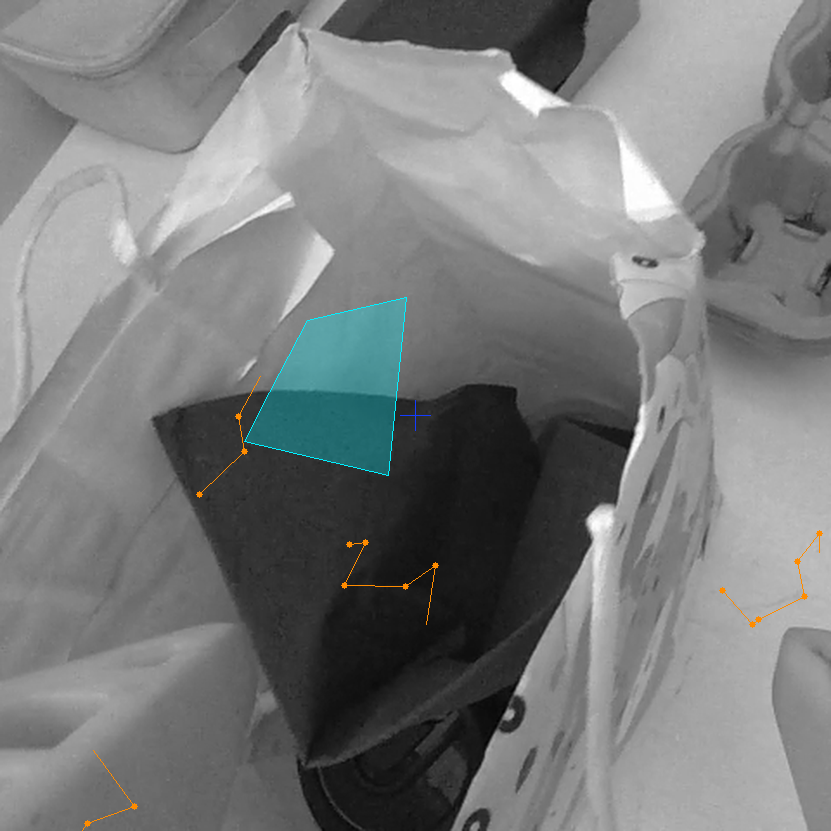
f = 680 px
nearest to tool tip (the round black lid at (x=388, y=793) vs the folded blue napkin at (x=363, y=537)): folded blue napkin
